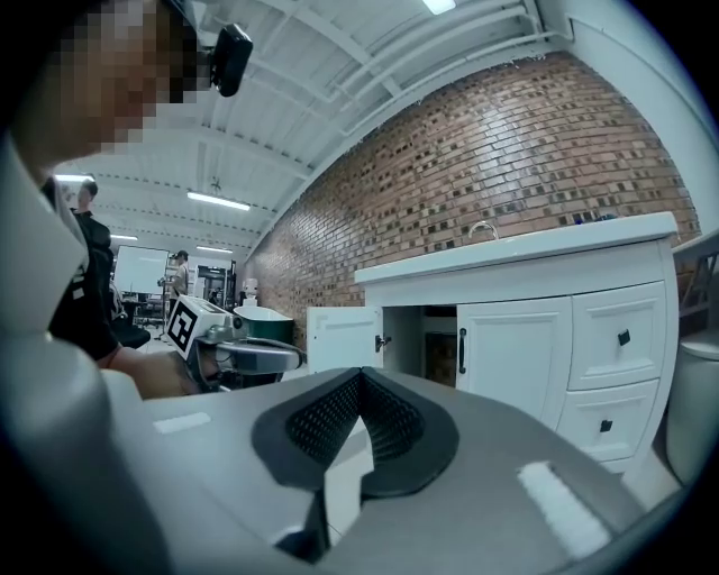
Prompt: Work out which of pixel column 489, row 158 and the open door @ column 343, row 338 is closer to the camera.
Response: open door @ column 343, row 338

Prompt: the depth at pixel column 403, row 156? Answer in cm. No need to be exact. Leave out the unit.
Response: 114

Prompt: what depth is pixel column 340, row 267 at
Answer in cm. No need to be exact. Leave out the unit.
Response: 158

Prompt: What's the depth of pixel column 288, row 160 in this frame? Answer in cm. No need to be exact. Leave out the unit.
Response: 210

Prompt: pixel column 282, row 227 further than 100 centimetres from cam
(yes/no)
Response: yes

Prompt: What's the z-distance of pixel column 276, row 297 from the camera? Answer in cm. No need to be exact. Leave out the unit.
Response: 276

